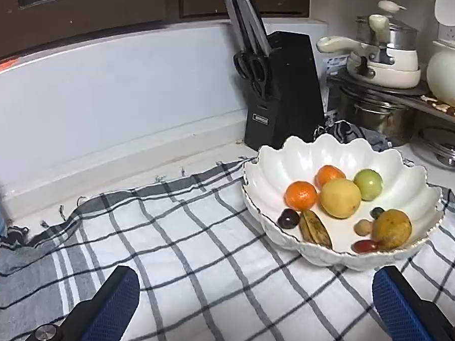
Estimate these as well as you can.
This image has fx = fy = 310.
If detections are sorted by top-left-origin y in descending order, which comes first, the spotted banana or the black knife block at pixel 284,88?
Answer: the spotted banana
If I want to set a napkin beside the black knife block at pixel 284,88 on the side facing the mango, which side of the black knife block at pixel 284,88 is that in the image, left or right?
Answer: right
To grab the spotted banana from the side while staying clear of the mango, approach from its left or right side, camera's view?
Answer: left
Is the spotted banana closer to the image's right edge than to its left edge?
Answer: yes
